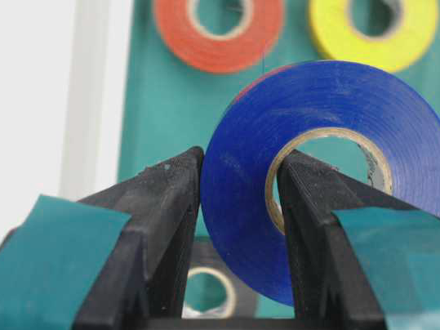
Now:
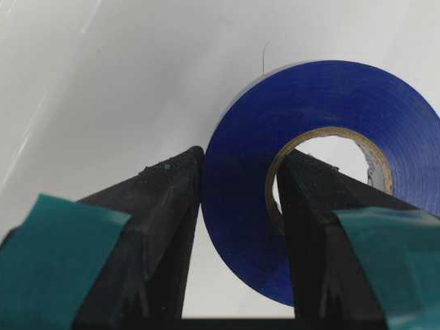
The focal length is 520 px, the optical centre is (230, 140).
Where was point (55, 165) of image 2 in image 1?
out of view
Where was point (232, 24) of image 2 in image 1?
out of view
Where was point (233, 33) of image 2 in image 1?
out of view
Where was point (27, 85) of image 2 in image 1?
out of view
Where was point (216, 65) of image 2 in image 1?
out of view
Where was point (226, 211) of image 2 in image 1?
moved
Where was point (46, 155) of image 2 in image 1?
out of view
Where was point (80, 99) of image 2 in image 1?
out of view
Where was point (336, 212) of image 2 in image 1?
on the gripper
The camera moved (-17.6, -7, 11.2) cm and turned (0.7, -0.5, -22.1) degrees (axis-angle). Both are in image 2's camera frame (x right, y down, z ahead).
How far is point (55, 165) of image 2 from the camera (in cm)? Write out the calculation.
Match in image 1: out of view, so can't triangulate
Depth ≈ 21.9 cm
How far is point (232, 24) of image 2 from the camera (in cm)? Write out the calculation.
Match in image 1: out of view, so can't triangulate
Depth ≈ 21.7 cm
